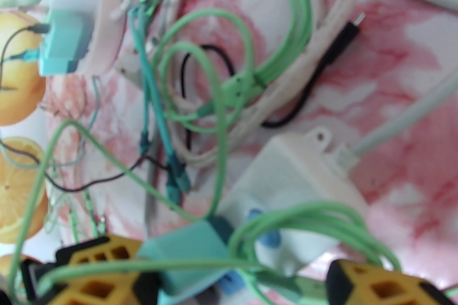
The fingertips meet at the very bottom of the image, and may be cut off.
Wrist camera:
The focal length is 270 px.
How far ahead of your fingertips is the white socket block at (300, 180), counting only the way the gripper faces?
Close to 0.024 m.

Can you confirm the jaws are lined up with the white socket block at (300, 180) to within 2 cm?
No

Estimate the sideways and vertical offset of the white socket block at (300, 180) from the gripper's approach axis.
Move 0.019 m right and 0.028 m up.

